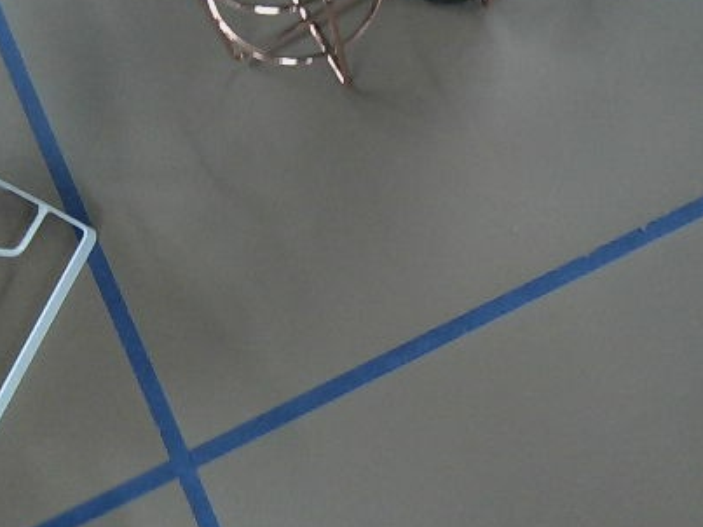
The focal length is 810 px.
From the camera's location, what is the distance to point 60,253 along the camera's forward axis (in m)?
0.434

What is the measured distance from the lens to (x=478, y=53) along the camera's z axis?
432 mm

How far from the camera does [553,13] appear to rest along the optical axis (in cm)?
43.2

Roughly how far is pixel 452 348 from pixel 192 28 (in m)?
0.222

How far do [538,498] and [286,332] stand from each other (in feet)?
0.498

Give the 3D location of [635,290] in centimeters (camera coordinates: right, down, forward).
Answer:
(14.7, 1.4, 41.6)

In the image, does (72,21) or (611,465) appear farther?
(72,21)

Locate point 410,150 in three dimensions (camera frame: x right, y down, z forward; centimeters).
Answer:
(3.2, -6.0, 43.0)

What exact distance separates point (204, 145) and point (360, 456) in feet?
0.597

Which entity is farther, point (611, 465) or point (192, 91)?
point (192, 91)

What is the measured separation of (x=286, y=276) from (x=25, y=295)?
13.7 cm

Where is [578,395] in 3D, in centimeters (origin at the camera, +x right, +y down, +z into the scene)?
(11.6, 6.7, 41.3)

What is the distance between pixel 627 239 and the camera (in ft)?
1.373

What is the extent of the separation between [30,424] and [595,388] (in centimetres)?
29.0

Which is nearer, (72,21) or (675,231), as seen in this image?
(675,231)

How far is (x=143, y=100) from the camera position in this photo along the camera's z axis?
1.444 ft

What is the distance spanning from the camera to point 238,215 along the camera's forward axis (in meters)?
0.431

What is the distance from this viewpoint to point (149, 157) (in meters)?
0.437

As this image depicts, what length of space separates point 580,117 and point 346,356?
0.581 feet

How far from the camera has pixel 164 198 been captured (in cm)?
43.4

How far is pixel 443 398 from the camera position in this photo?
41.6cm
